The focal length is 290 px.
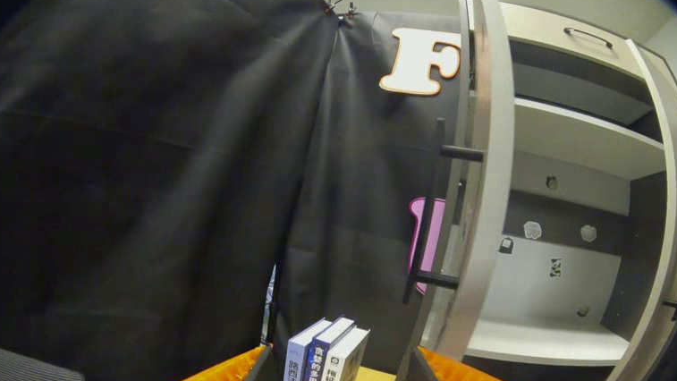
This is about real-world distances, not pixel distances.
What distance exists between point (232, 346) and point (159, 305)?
0.264 meters

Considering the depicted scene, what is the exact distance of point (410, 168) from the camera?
73.0 centimetres

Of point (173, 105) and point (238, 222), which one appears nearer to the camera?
point (173, 105)

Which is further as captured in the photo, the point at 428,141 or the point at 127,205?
the point at 428,141

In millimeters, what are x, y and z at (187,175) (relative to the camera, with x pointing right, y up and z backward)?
(-269, 38, -463)

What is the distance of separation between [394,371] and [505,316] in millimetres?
389

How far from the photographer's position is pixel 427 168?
2.332ft

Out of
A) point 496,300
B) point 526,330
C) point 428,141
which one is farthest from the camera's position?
point 428,141

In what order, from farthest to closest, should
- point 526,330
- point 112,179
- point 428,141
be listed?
point 428,141 → point 526,330 → point 112,179

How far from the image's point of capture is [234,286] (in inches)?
22.47

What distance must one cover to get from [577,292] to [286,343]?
0.809 meters

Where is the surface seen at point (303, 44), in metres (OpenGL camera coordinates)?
(-0.102, 0.491, -0.737)

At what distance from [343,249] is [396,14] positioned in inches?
36.83

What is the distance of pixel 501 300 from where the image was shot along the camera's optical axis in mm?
531

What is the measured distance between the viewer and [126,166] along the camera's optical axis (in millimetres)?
368

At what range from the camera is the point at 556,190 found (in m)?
0.530

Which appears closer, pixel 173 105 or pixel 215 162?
pixel 173 105

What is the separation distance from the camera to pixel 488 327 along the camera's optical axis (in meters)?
0.418

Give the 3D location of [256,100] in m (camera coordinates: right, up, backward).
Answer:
(-0.179, 0.230, -0.589)

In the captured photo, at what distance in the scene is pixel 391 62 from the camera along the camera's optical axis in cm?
79.7

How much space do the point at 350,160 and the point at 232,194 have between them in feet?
1.157

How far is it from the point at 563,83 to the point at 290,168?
71.1cm

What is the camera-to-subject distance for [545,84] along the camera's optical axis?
1.605 ft
